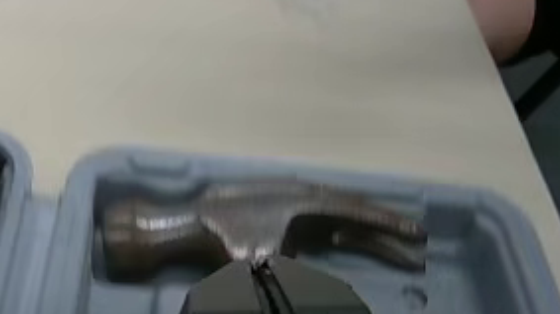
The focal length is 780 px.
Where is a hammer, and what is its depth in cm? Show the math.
Location: (256, 220)
Edge pixels: (103, 231), (418, 222)
Size in pixels = √((418 - 103)² + (231 - 222)²) = 315 px
Real size ≈ 8.0 cm
Depth = focal length × real size / size in pixels = 780 × 8.0 / 315 = 19.8 cm
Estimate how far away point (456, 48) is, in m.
0.278
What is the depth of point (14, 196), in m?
0.186
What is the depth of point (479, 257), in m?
0.200
